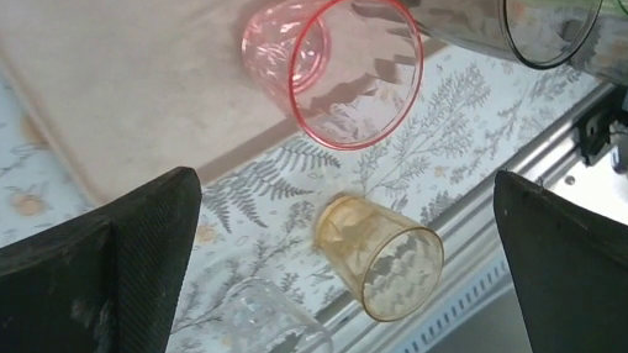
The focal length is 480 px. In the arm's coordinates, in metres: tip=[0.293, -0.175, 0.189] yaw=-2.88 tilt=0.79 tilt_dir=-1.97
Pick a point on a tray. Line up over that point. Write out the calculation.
Tray: pixel (111, 19)
Going straight down, the gripper lands at: (193, 82)
Gap right in the picture ≈ -0.042 m
Gap up in the picture ≈ 0.040 m
Picture right, in the arm's axes = (cos(yaw), sin(yaw)) = (cos(-2.88), sin(-2.88)) = (-0.966, -0.259)
Picture up, in the arm's axes = (-sin(yaw), cos(yaw)) = (0.259, -0.966)
Move = gap right * picture right + gap up * picture up = -0.042 * (-0.966, -0.259) + 0.040 * (0.259, -0.966) = (0.051, -0.028) m
New position = tip + move = (0.293, -0.175) + (0.051, -0.028) = (0.344, -0.203) m
Length of the move = sqrt(0.051^2 + (-0.028)^2) = 0.058 m
Lined up before the move (within 0.02 m)? 0.058 >= 0.02, so no
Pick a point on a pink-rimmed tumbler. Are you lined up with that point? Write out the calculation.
Pink-rimmed tumbler: pixel (336, 61)
Going straight down, the gripper lands at: (193, 82)
Gap right in the picture ≈ 0.101 m
Gap up in the picture ≈ 0.005 m
Picture right, in the arm's axes = (cos(yaw), sin(yaw)) = (cos(-2.88), sin(-2.88)) = (-0.966, -0.259)
Picture up, in the arm's axes = (-sin(yaw), cos(yaw)) = (0.259, -0.966)
Move = gap right * picture right + gap up * picture up = 0.101 * (-0.966, -0.259) + 0.005 * (0.259, -0.966) = (-0.096, -0.031) m
New position = tip + move = (0.293, -0.175) + (-0.096, -0.031) = (0.197, -0.206) m
Length of the move = sqrt((-0.096)^2 + (-0.031)^2) = 0.101 m
Lined up (within 0.02 m)? 0.101 >= 0.02, so no
